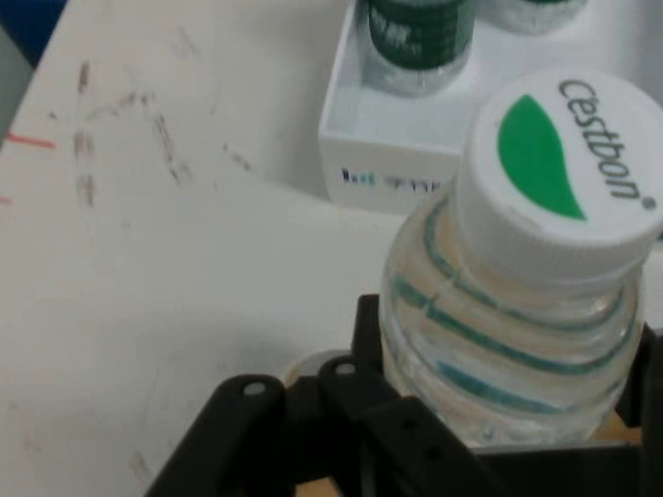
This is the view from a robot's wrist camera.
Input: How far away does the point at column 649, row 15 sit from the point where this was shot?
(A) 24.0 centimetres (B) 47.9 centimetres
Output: B
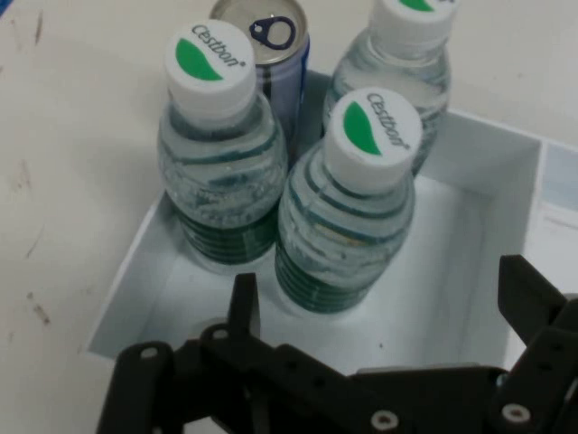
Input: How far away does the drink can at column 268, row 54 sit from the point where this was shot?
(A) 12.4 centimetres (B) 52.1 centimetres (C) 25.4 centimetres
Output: C
